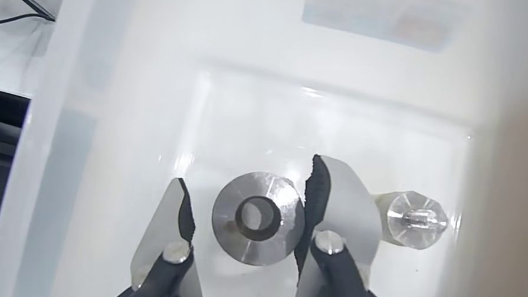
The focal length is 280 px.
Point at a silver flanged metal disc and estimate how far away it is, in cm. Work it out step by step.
Pixel: (257, 212)
Opposite edges: (257, 172), (257, 265)
Span in pixels = 265 - 172 = 93 px
Physical span ≈ 3.8 cm
Depth = focal length · physical span / span in pixels = 280 · 3.8 / 93 = 11.4 cm
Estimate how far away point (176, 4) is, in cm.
11.9
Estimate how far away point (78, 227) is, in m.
0.101
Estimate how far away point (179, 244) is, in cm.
8.8
